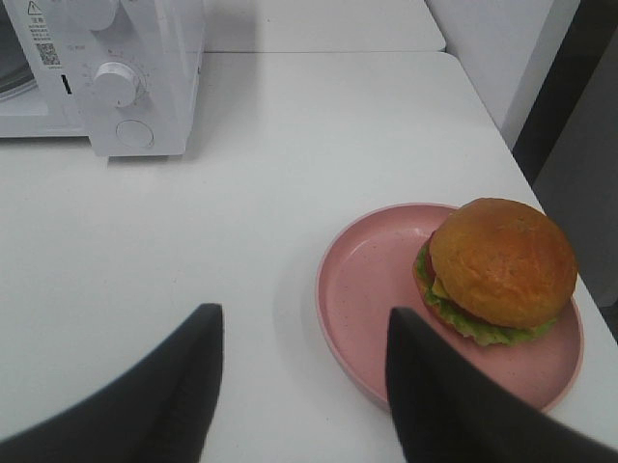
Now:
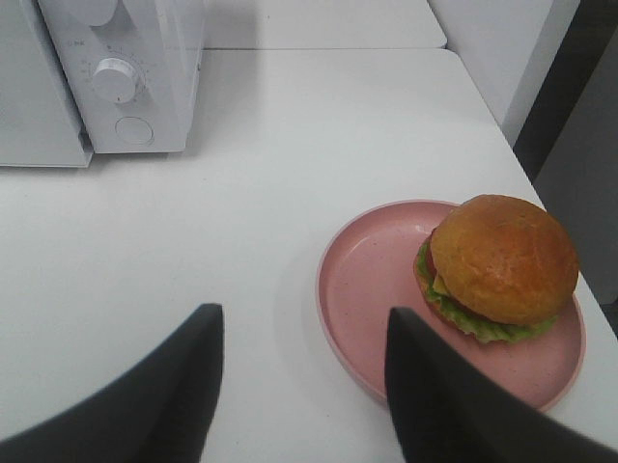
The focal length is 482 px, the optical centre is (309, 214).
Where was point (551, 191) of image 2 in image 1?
[551, 193]
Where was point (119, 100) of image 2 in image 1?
[119, 104]
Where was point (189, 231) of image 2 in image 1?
[189, 233]
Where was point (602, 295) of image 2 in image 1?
[601, 298]
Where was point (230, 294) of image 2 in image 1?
[228, 296]
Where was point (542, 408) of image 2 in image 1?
[542, 409]
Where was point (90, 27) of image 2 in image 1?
[91, 31]
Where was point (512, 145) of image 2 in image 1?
[511, 147]
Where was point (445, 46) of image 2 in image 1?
[445, 49]
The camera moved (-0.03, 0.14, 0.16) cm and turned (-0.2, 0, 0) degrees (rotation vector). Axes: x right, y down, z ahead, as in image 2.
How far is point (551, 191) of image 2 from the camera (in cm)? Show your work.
In image 1: (551, 193)
Lens distortion: small
Corrected for the turn = (551, 193) rotated by (0.2, 0, 0) degrees = (551, 191)
Parallax in x = 551 - 551 = 0 px, too small to triangulate
Depth by eye ≈ 122.3 cm
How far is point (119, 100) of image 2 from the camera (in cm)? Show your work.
In image 1: (119, 104)
Lens distortion: small
Corrected for the turn = (119, 104) rotated by (0.2, 0, 0) degrees = (119, 102)
Parallax in y = 102 - 100 = 2 px, too small to triangulate
Depth by eye ≈ 43.9 cm
